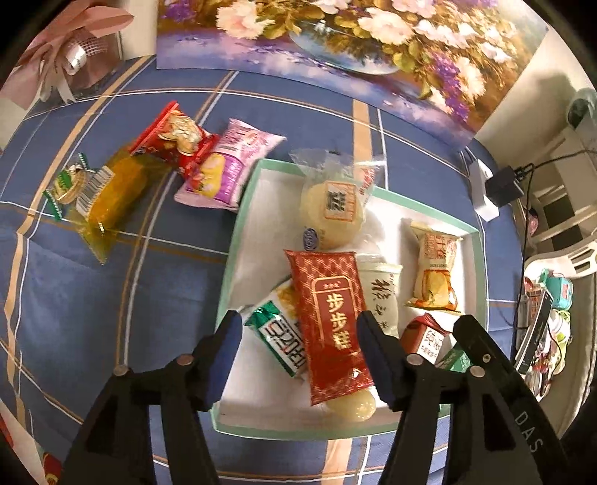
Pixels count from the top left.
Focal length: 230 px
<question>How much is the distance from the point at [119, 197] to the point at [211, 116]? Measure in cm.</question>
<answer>15.1 centimeters</answer>
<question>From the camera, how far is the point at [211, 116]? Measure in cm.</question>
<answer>22.9 centimeters</answer>
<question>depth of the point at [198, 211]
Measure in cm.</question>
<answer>19.6 centimeters</answer>
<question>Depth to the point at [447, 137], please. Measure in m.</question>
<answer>0.313 meters</answer>
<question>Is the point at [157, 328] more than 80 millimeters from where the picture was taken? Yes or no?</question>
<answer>yes</answer>
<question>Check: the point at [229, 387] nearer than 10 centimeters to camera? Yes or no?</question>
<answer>no</answer>
